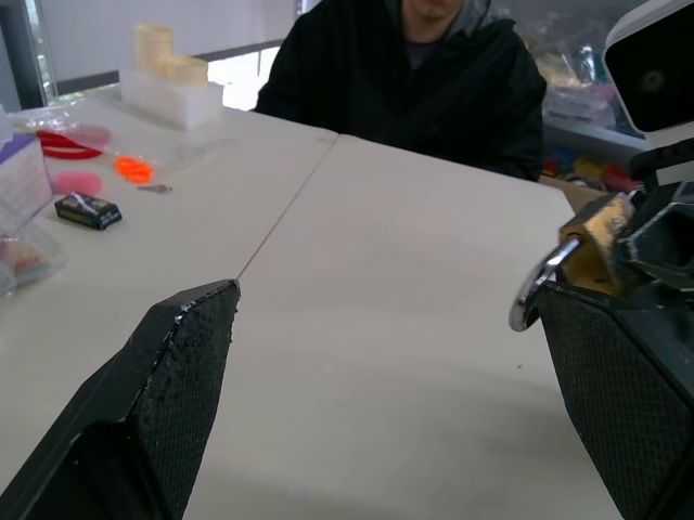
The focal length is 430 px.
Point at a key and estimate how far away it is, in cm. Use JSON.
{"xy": [156, 189], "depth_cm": 43.8}
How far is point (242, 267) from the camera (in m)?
0.360
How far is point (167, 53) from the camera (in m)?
0.589
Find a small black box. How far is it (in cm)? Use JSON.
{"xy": [89, 209], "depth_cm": 36.3}
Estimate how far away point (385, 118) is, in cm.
81.2
